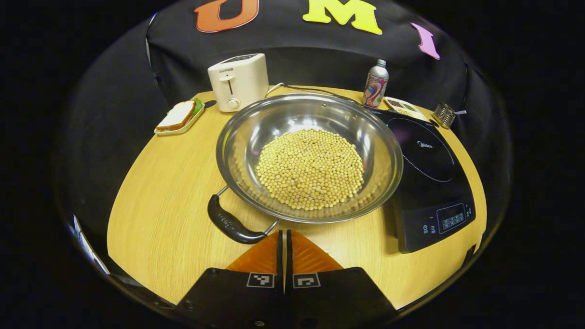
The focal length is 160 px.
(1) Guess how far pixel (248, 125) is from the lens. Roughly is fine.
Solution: about 25 centimeters
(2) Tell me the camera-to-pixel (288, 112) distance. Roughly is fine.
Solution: about 28 centimeters
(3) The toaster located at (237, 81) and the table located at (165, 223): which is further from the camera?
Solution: the toaster
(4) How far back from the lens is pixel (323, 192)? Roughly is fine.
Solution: about 21 centimeters
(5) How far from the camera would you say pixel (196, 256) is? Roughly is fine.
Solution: about 15 centimeters
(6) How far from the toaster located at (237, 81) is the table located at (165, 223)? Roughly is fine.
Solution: about 36 centimeters
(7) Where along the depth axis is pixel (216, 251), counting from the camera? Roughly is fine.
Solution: about 16 centimeters
